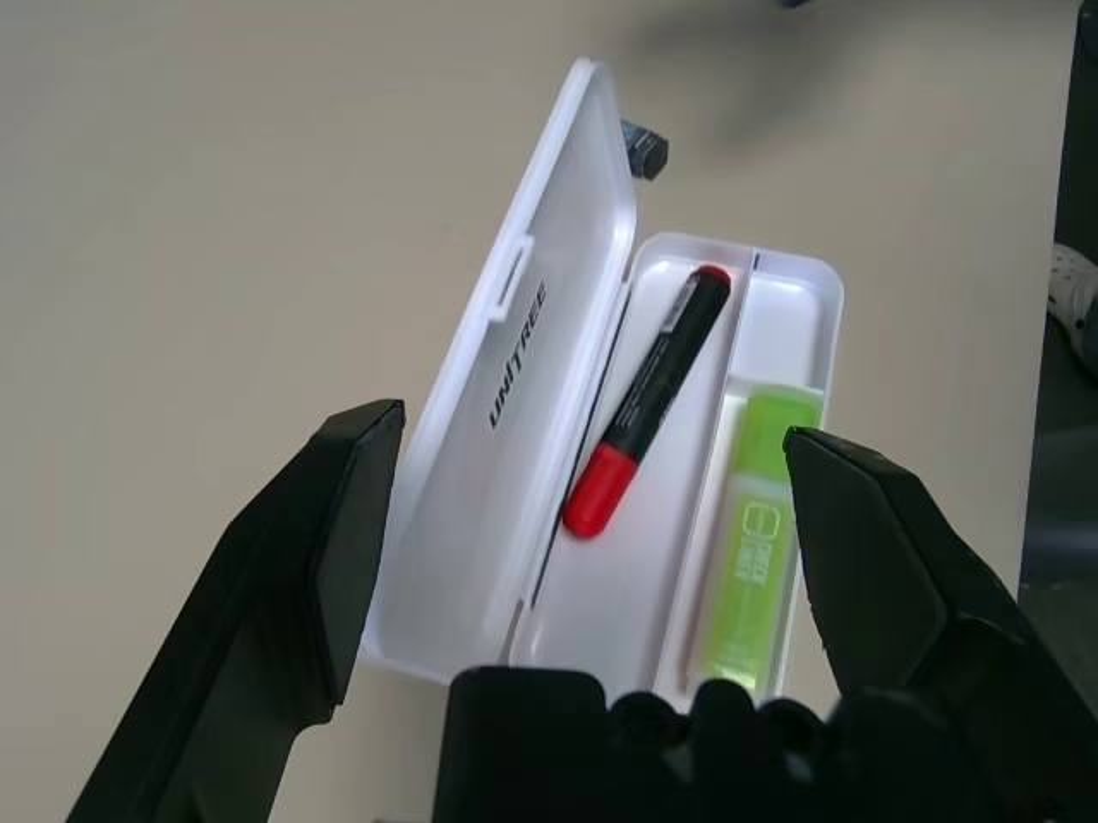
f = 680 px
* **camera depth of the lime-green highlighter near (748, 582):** 22.4 cm
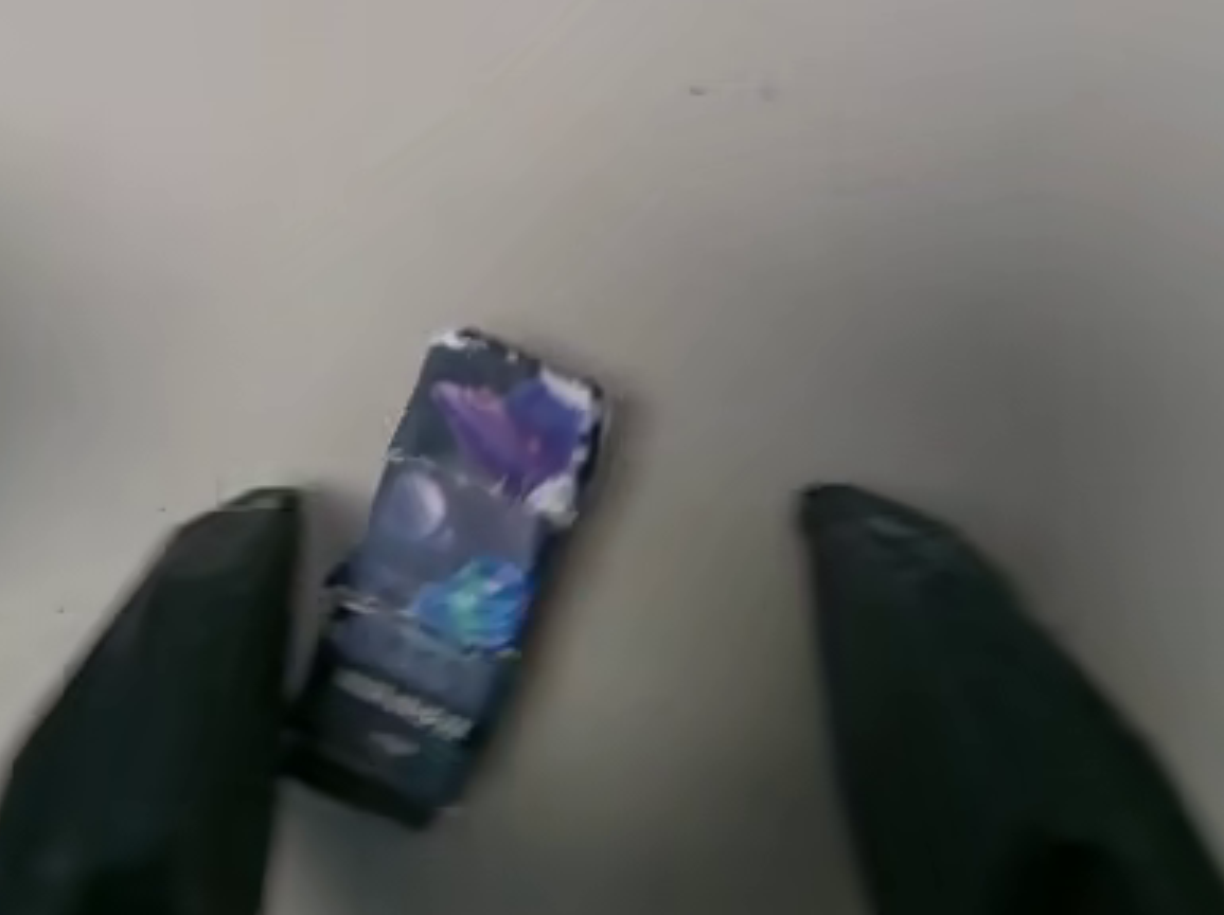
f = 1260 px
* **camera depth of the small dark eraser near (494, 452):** 11.4 cm
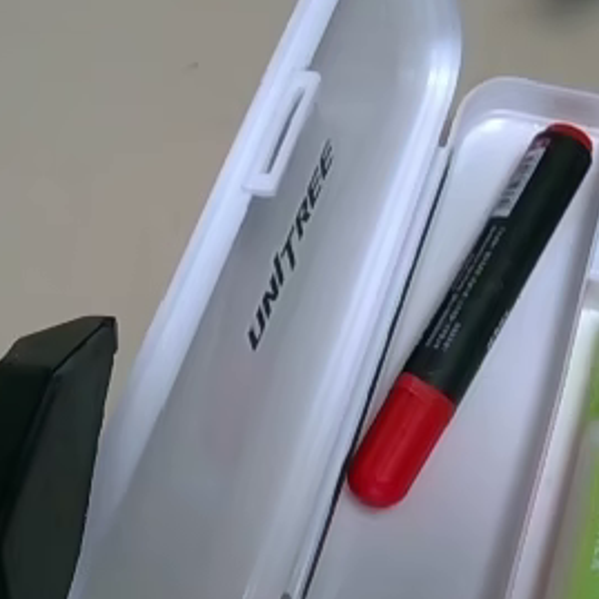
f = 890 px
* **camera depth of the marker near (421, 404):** 22.6 cm
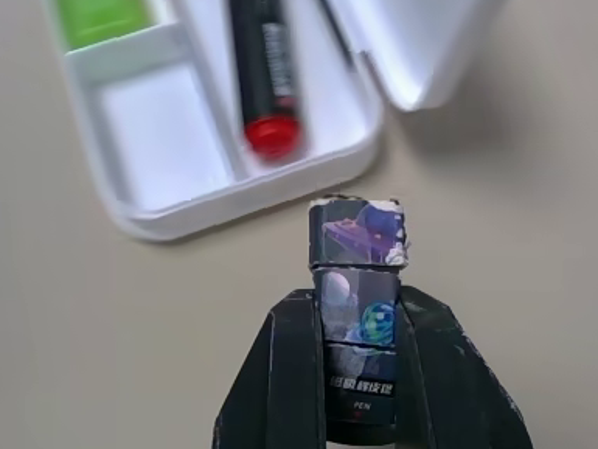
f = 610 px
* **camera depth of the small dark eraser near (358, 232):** 11.3 cm
